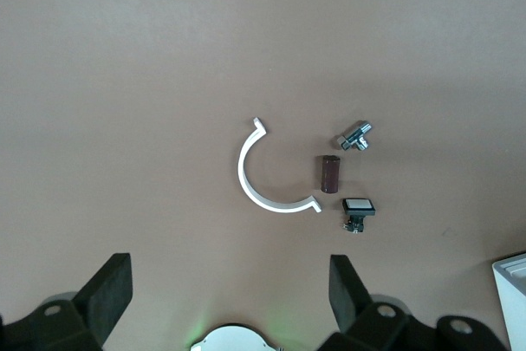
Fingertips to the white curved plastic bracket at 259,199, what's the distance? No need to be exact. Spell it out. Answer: four hundred thirty-one millimetres
